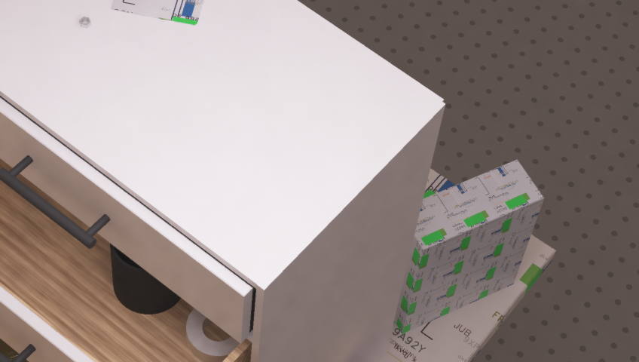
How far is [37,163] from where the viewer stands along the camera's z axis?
1488 mm

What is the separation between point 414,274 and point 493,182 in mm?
142

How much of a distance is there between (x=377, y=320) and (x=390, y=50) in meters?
1.247

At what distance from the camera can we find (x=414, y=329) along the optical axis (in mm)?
1952

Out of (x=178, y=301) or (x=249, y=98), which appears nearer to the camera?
(x=249, y=98)

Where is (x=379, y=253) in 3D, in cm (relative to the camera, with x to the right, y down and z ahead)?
(6.2, 7.5, 161.9)

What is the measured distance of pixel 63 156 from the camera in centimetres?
144.2

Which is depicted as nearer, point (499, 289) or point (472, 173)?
point (499, 289)

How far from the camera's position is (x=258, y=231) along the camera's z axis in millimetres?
1401

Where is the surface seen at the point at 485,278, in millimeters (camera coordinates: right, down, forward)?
(205, 121, 1936)

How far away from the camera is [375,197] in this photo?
148.4cm

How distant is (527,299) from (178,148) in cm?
135.7

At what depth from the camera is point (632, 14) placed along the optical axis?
3056mm

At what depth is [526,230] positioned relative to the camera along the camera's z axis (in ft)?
6.162

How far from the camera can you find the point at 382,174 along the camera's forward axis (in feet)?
4.785

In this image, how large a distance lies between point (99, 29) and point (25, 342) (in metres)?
0.309

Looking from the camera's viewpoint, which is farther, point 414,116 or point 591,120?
point 591,120
